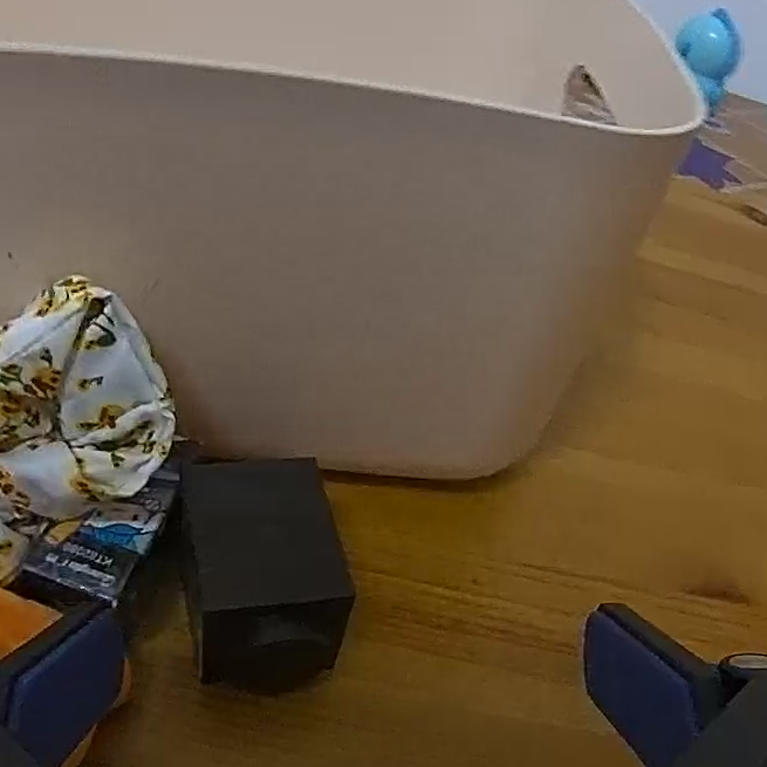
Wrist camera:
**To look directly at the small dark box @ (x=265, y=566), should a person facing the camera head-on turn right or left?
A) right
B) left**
A

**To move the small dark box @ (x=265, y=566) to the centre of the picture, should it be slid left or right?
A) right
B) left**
A

